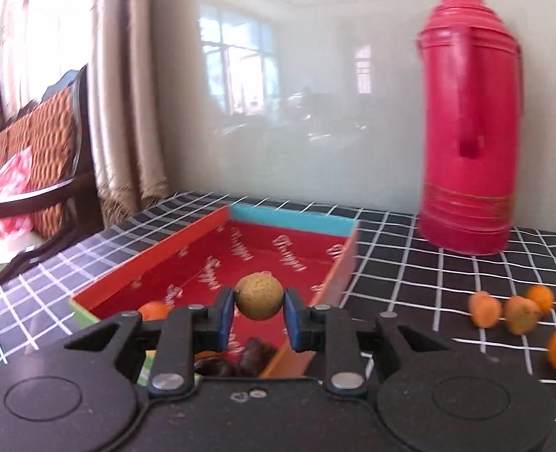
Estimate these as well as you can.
If you measured straight from the black checked cloth at column 422, row 255 to the surface at column 476, row 171 with a ruler, what would you get in mm? Roughly is fine. Answer: around 126 millimeters
What is the depth value of the surface at column 273, row 100 in mm? Roughly is fine. Answer: around 552 millimeters
how far away is the orange fruit at column 155, row 309 from the tall red thermos at column 471, row 120
Give it in mm. Roughly is fine. Answer: around 360 millimeters
Range to the black checked cloth at column 422, row 255 in mm? Roughly is fine. Answer: around 351 millimeters
How much is the distance from the red cardboard box at column 168, row 259 to the surface at column 142, row 166 in mm? Roughly is fine. Answer: around 434 millimeters
From the camera, how far is the red cardboard box at column 168, row 259 in mm? Roughly is fine. Answer: around 295 millimeters
I'd like to know the distance between the small round tan fruit at column 259, row 296 and the surface at column 112, row 190. Give it in mm. Roughly is fine. Answer: around 629 millimeters
What distance separates the orange fruit at column 155, row 309 from the camera in mm? Roughly is fine. Answer: around 216 millimeters
